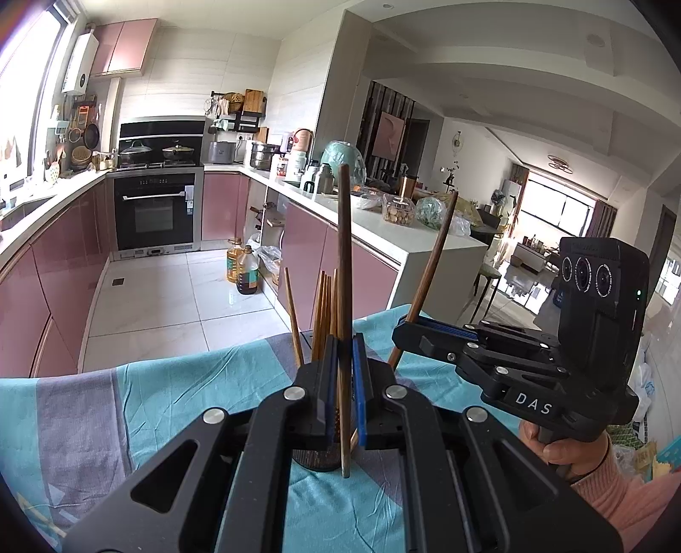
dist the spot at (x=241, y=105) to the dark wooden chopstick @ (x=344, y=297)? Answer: Straight-line distance, the spot at (x=241, y=105) to the dark wooden chopstick @ (x=344, y=297): 9 feet.
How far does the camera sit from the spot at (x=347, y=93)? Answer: The range from the camera to the spot at (x=347, y=93) is 5 feet.
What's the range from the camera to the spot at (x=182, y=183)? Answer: The estimated depth of the spot at (x=182, y=183) from the camera is 6 feet.
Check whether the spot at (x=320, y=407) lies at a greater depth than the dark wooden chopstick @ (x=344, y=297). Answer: No.
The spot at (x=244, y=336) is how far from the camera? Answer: The z-distance from the camera to the spot at (x=244, y=336) is 5 feet.
